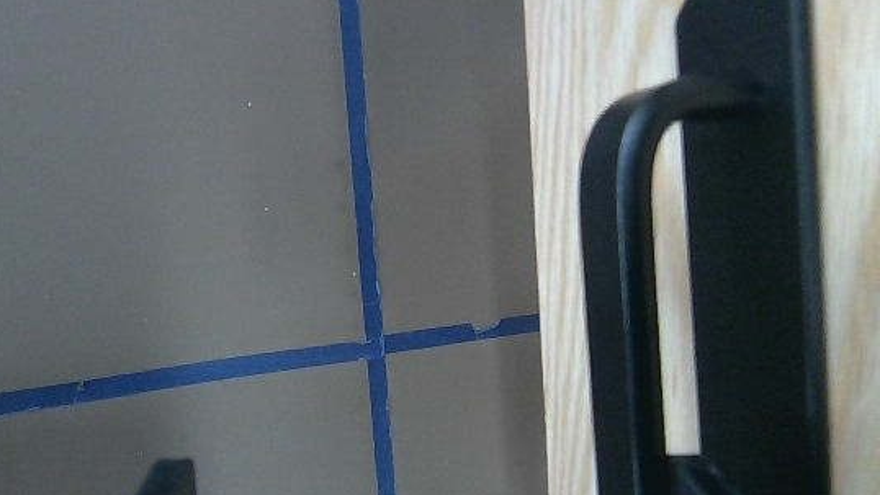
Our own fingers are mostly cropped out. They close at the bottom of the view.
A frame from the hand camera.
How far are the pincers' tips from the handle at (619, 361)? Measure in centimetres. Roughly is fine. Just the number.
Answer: 5
